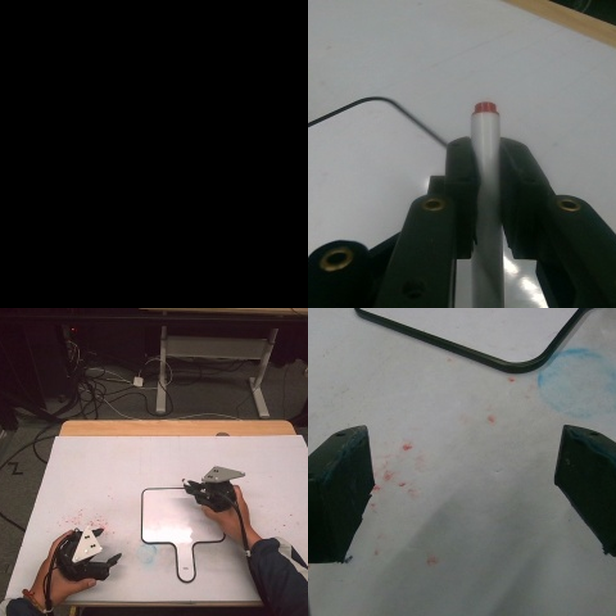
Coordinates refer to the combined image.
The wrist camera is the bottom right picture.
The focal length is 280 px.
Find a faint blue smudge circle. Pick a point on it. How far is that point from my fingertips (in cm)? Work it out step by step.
Where the fingertips would meet: pixel (463, 450), depth ≈ 10.8 cm
Faint blue smudge circle: pixel (582, 380), depth ≈ 14.8 cm
Ahead = object depth − fingertip depth = 14.8 − 10.8 = 4.0 cm
Right of the fingertips ≈ 6.5 cm
Down from the fingertips ≈ -3.9 cm
Straight-line distance = √(ahead² + right² + down²) = √(4.0² + 6.5² + (-3.9)²) = 8.6 cm
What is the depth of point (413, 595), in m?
0.109
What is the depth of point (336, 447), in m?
0.090
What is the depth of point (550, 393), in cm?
14.7
